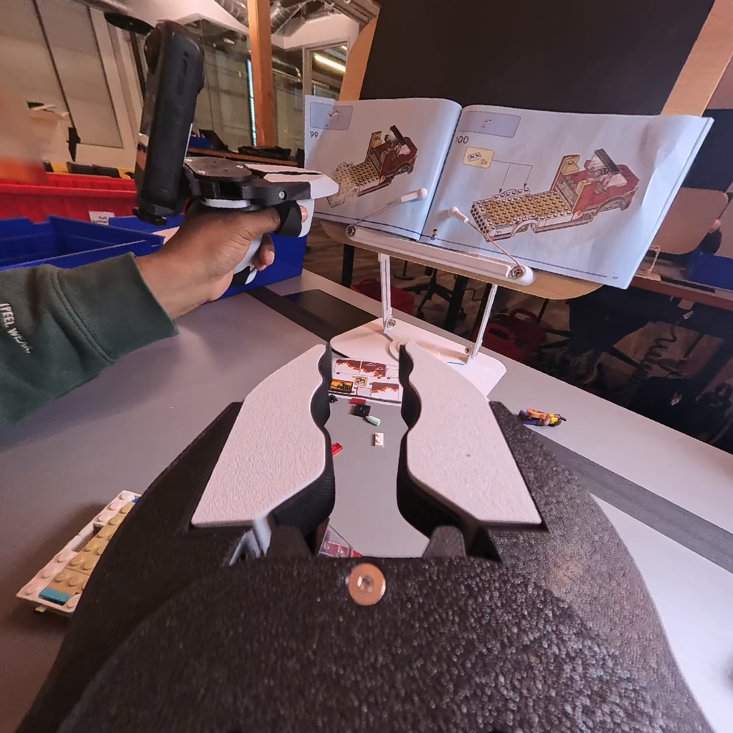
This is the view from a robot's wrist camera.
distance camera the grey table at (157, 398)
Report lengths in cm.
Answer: Somewhere near 31.8 cm.
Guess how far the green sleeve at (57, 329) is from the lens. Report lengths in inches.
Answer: I'd say 9.5 in.
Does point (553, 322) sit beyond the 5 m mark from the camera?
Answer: No
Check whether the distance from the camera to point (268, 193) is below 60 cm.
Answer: Yes
